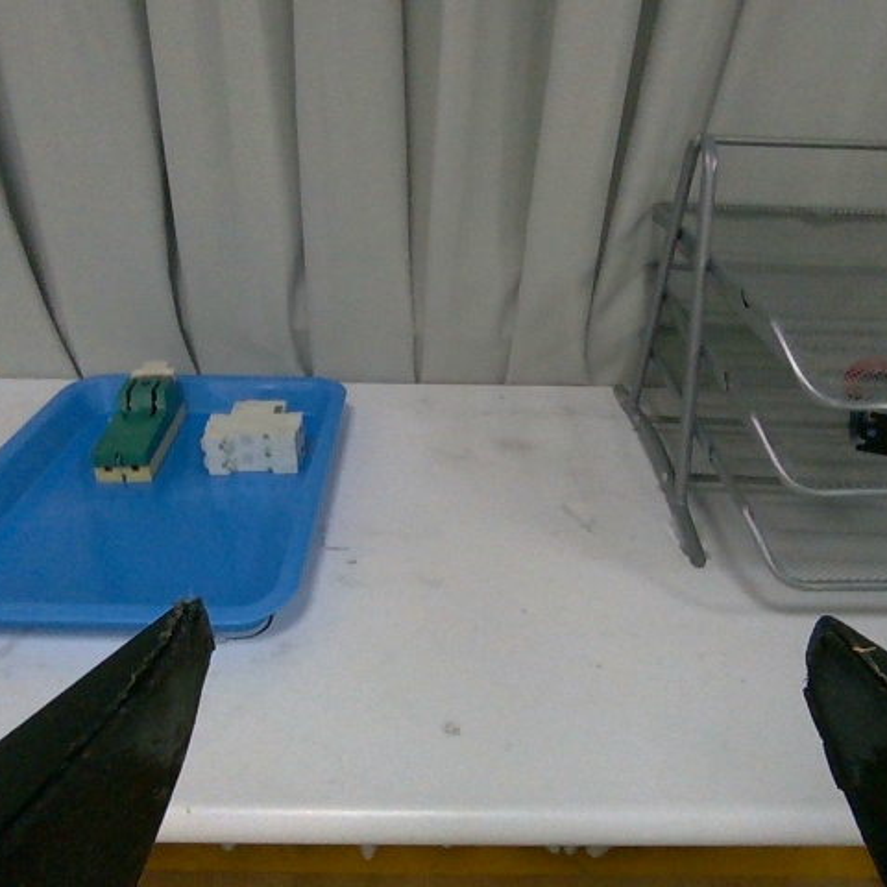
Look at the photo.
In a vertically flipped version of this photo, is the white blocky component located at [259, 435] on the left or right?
left
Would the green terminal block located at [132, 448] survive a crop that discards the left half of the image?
no
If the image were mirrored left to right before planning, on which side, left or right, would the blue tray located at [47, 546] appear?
right
